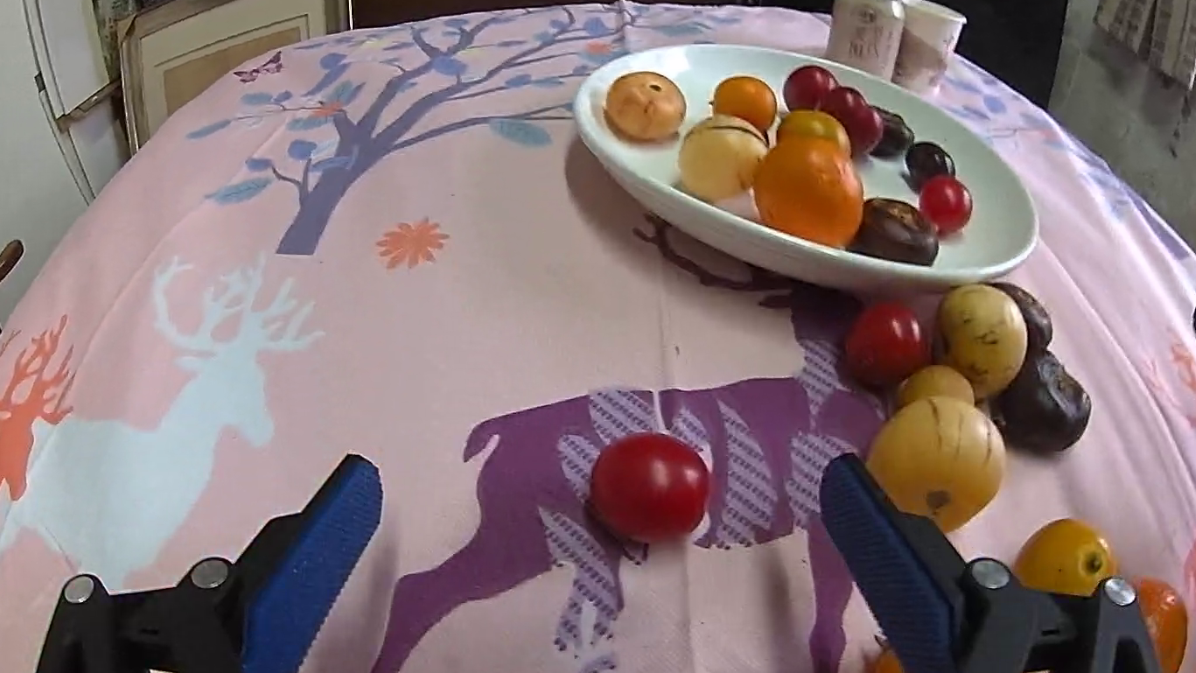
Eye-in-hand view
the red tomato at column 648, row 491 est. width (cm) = 3.0
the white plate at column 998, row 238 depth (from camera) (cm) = 21.5
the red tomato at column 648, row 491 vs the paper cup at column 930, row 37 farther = paper cup
